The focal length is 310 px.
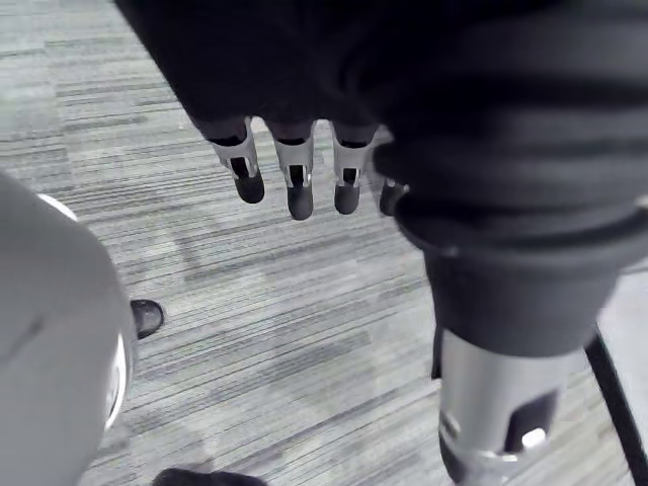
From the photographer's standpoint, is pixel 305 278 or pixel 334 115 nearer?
pixel 334 115

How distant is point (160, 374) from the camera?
475 mm

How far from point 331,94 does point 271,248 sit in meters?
0.499

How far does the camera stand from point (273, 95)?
0.284 feet

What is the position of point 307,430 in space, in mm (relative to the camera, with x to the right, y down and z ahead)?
(-43, 308, 533)

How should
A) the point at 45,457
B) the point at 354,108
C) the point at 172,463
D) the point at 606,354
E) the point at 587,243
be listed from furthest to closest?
the point at 606,354, the point at 172,463, the point at 45,457, the point at 354,108, the point at 587,243

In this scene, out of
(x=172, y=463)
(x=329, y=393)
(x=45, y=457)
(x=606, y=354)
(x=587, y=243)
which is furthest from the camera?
(x=606, y=354)

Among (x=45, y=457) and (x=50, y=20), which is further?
(x=50, y=20)

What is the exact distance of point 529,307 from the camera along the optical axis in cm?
6.2

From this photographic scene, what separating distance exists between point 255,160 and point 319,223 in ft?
1.478

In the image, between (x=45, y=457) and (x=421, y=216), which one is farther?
(x=45, y=457)

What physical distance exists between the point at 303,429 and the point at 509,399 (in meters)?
0.536

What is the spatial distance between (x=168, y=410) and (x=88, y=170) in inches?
15.69

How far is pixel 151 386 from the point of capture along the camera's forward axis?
469mm

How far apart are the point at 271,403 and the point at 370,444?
204mm

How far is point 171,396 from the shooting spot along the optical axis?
1.558 ft

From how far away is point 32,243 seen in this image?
146mm

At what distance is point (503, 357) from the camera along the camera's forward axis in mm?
70

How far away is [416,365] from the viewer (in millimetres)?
617

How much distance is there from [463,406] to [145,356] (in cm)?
52.0

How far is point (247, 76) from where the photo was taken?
8.0 cm

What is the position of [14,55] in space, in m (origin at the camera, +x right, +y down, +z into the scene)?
(-0.517, -0.324, 0.481)

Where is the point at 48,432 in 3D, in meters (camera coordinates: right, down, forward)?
(-0.137, 0.086, 0.146)
